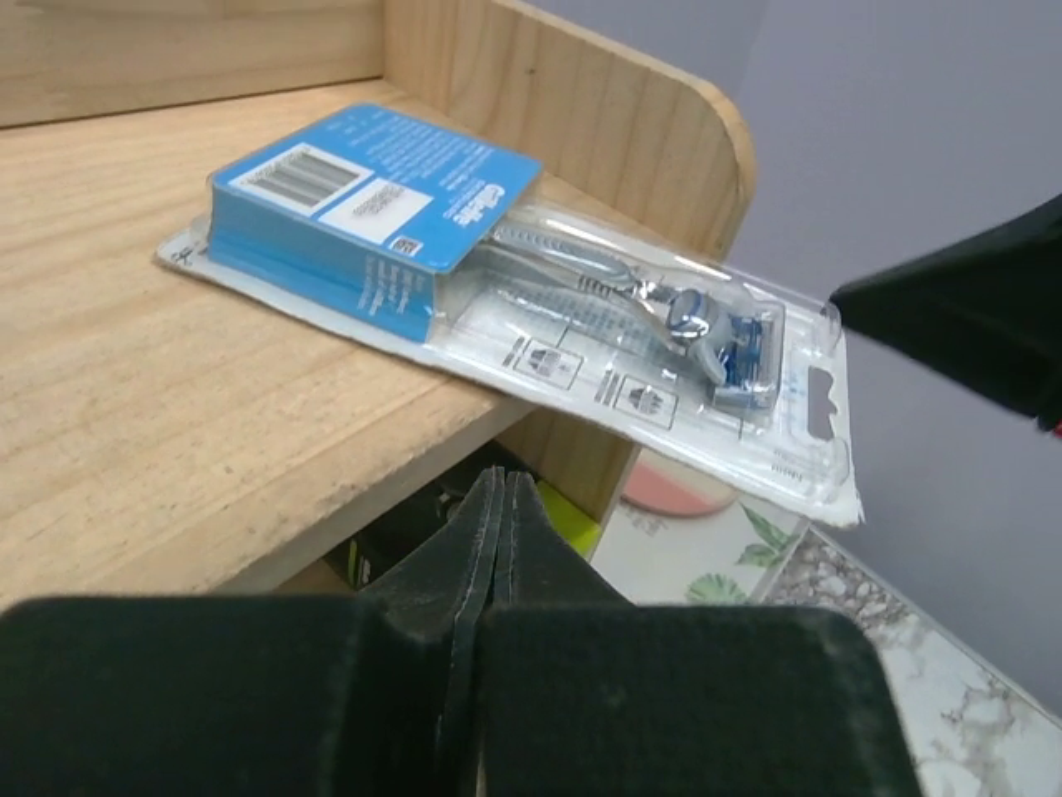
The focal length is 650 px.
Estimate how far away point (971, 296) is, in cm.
22.7
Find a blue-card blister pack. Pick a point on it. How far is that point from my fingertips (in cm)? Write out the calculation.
Where the fingertips would meet: at (507, 488), depth ≈ 14.9 cm
Blue-card blister pack: at (385, 228), depth ≈ 17.2 cm
Forward = object depth − fingertip depth = 17.2 − 14.9 = 2.3 cm
Right of the fingertips ≈ -3.3 cm
Down from the fingertips ≈ -6.6 cm
Total distance = √(forward² + right² + down²) = √(2.3² + (-3.3)² + (-6.6)²) = 7.7 cm
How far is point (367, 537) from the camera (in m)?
0.32
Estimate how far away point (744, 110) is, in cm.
67.4
